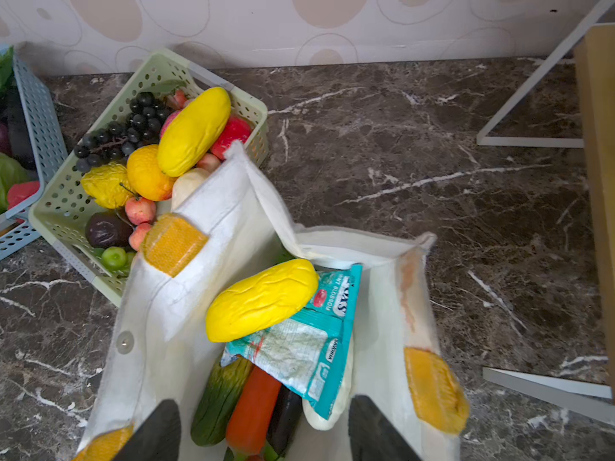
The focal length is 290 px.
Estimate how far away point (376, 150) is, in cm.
41.6
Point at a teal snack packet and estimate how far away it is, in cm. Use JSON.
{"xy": [298, 350], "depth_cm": 27.2}
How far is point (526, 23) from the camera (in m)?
0.38
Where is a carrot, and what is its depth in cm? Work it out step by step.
Position in the image: (247, 428)
Edges: (233, 413), (268, 425)
Size in the image = sqrt((268 - 233)**2 + (425 - 413)**2) = 37 px
Actual size ~ 3.9 cm
Depth = focal length * actual size / size in the image = 290 * 3.9 / 37 = 30.6 cm
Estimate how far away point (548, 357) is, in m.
0.33
